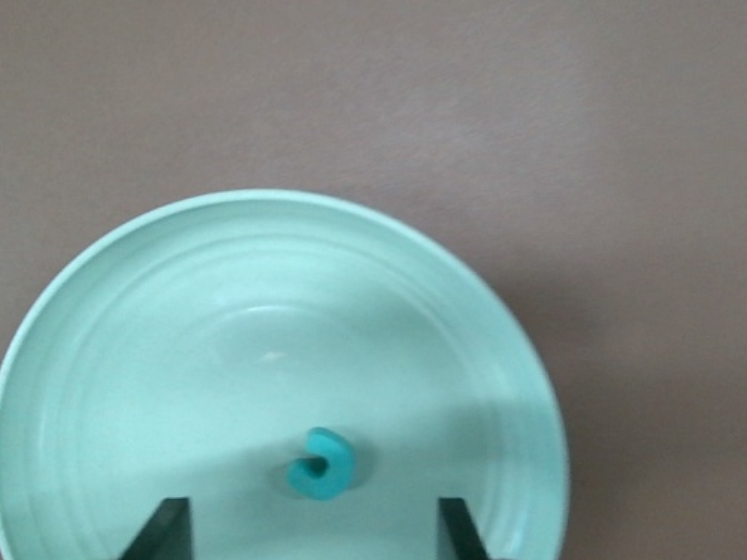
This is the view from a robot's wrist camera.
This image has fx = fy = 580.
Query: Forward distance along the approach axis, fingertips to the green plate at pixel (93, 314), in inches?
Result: 1.7
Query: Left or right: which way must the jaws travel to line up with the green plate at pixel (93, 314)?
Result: left
